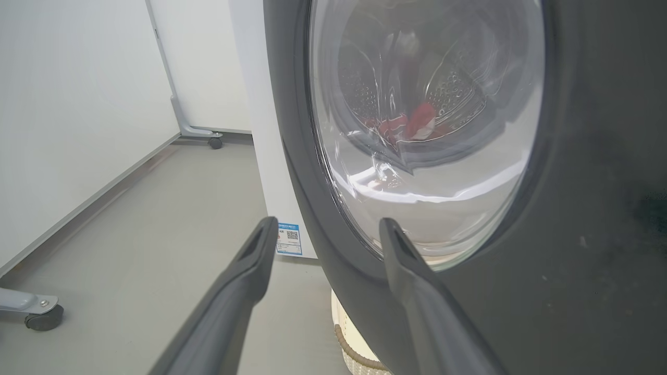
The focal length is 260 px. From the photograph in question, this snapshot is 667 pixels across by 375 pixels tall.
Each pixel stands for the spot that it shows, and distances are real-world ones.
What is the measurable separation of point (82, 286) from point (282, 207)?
1.729ft

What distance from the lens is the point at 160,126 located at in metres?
0.999

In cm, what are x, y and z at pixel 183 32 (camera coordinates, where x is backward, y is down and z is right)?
(-87.9, -54.1, -53.1)

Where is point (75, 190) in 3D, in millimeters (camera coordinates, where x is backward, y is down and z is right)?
(-715, 20, -755)

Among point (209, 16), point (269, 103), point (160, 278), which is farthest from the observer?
point (209, 16)

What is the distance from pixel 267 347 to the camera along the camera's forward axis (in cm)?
47.1

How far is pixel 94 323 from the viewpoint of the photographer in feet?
1.653

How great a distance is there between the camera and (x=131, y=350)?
1.518 feet

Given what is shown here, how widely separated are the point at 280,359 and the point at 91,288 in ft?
1.611

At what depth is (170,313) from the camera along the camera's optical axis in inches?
20.65

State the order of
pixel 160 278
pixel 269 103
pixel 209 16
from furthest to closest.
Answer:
pixel 209 16
pixel 160 278
pixel 269 103

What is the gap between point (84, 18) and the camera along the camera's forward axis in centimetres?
65.7

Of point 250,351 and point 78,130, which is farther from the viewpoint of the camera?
point 78,130

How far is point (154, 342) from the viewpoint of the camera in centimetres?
47.5

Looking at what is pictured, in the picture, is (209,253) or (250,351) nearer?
(250,351)

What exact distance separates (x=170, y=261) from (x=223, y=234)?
0.460 feet

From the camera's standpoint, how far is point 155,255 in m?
0.650

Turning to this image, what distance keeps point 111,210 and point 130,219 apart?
3.83 inches

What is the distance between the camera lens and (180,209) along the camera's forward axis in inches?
31.16

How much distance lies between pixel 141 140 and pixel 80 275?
511 millimetres

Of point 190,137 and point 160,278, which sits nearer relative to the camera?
point 160,278

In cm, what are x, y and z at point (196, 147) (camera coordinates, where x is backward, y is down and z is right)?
(-111.8, -16.1, -60.6)

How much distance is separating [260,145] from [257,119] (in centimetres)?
5.0
